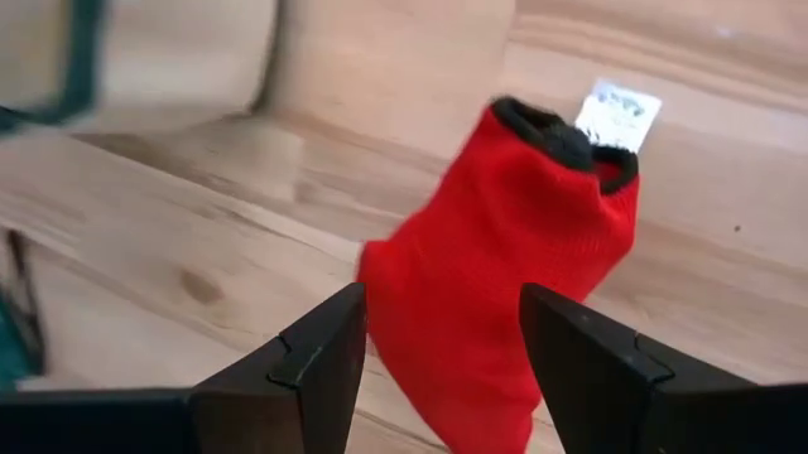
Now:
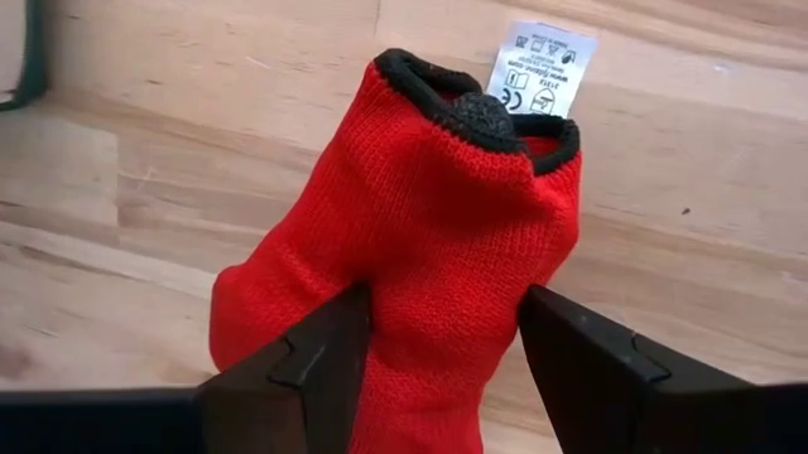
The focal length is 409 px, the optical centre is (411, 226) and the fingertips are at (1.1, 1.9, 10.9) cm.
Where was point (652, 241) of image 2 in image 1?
[707, 251]
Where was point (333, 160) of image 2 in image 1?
[456, 172]
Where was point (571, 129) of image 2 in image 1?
[632, 161]
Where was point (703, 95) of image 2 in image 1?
[756, 135]
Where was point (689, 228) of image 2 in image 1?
[740, 243]
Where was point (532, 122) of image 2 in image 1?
[607, 152]
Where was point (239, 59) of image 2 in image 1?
[400, 91]
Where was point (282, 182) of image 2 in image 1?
[415, 179]
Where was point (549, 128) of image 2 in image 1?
[617, 159]
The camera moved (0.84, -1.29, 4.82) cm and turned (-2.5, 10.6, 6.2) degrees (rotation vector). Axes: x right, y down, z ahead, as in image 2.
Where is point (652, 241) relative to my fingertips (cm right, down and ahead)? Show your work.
In image 1: (707, 251)
Lens distortion: small
Without the rotation = (707, 251) rotated by (2.5, -10.6, -6.2) degrees = (604, 207)
Shift in x = 604 - 652 = -48 px
Pixels from centre = 604 - 411 = 193 px
Depth = (focal length * move right - pixels from centre * move ahead) / shift = (409 * 0.84 - 193 * 4.82) / (-48) = (343.56 - 930.26) / (-48) = -586.7 / (-48) = 12.2 cm
Right of the camera = (x - centre x) * depth / focal length = (652 - 411) * 12.2 / 409 = 7.2 cm
Down from the camera = (y - centre y) * depth / focal length = (241 - 226) * 12.2 / 409 = 0.4 cm
Offset = (right, down, depth) - fingertips = (7.2, 0.4, 12.2) - (1.1, 1.9, 10.9) = (6.1, -1.5, 1.3) cm
Between the fingers? no
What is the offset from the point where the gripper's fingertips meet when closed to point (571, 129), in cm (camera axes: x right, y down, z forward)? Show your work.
In image 1: (632, 161)
Lens distortion: small, but the parallax is too slight for a reliable depth
Depth by eye ≈ 9.4 cm
Right of the camera = (x - centre x) * depth / focal length = (571 - 411) * 9.4 / 409 = 3.7 cm
Down from the camera = (y - centre y) * depth / focal length = (129 - 226) * 9.4 / 409 = -2.2 cm
Offset = (right, down, depth) - fingertips = (3.7, -2.2, 9.4) - (1.1, 1.9, 10.9) = (2.6, -4.1, -1.5) cm
Between the fingers? no
